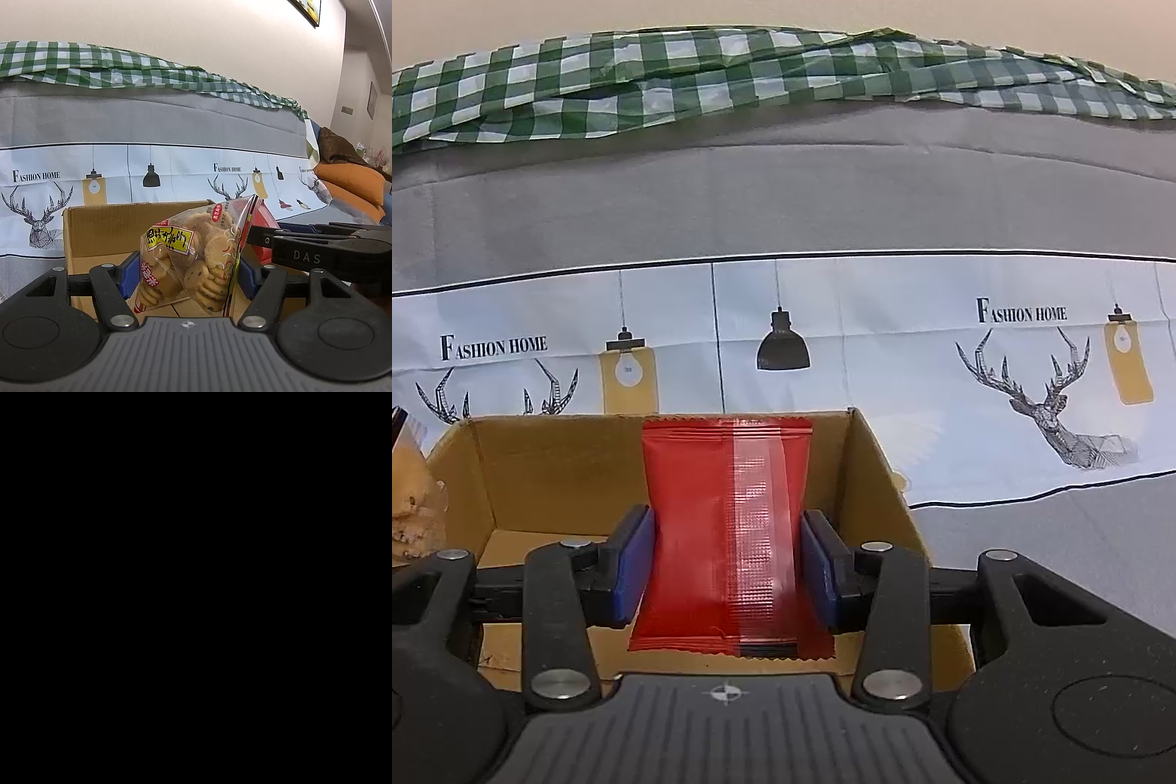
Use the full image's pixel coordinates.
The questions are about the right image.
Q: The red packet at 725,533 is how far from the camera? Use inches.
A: 5.3
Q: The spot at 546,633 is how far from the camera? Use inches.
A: 2.6
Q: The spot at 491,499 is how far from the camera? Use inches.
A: 15.0
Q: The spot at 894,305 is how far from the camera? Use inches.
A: 24.7
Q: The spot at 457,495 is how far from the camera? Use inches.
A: 13.2
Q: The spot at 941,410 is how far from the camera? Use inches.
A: 24.2
